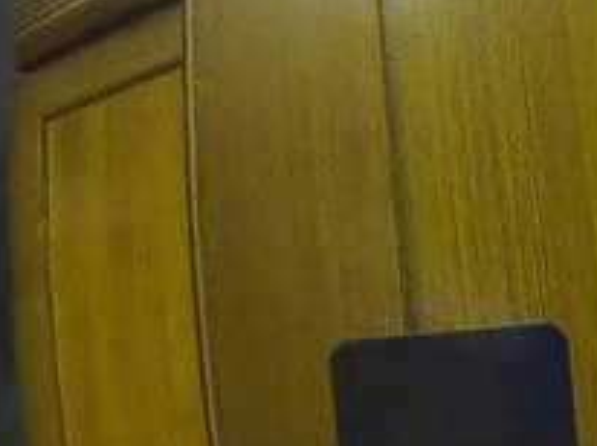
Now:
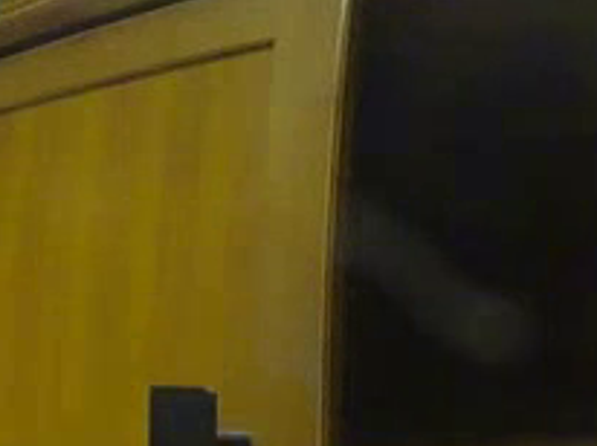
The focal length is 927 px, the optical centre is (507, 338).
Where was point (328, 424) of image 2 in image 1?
moved
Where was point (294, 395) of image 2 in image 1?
moved
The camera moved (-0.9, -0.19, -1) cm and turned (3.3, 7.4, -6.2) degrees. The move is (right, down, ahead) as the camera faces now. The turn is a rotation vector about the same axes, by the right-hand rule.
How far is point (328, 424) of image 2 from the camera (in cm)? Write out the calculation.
Match in image 1: it moved, so can't triangulate
Depth: about 26.0 cm
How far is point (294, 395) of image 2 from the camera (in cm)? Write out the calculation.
Match in image 1: it moved, so can't triangulate
Depth: about 26.3 cm
